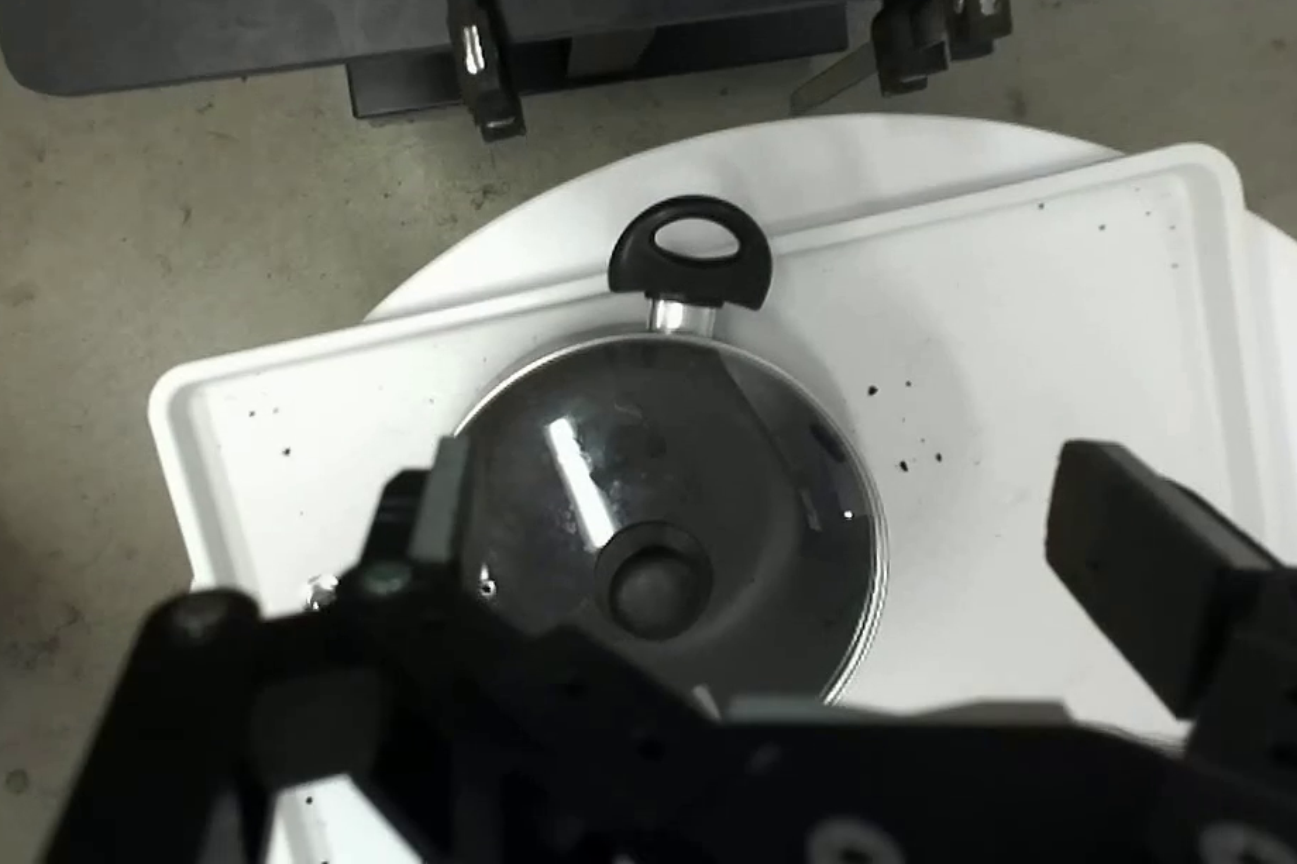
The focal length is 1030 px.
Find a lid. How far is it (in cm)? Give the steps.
Pixel: (681, 440)
Edge pixels: (464, 423), (879, 585)
Size in pixels = sqrt((879 - 464)^2 + (585 - 423)^2) = 445 px
True size ≈ 23.8 cm
Distance = focal length * true size / size in pixels = 1030 * 23.8 / 445 = 55.1 cm
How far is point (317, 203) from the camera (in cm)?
158.1
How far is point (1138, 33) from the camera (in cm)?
137.5
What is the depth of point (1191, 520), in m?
0.130
